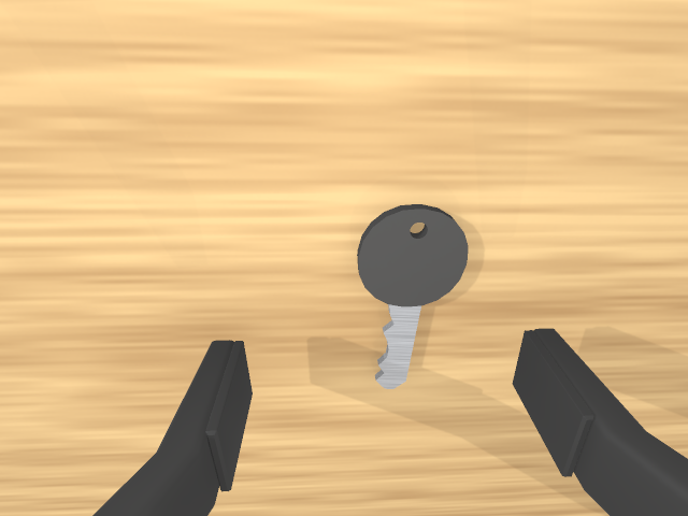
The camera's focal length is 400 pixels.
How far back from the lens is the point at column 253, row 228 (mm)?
approximately 92 mm
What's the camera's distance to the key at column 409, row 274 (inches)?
approximately 3.8 in
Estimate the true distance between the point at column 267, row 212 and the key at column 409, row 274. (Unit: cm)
approximately 3.6 cm
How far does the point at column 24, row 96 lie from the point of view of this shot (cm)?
approximately 7.7 cm
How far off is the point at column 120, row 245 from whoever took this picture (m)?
approximately 0.092 m
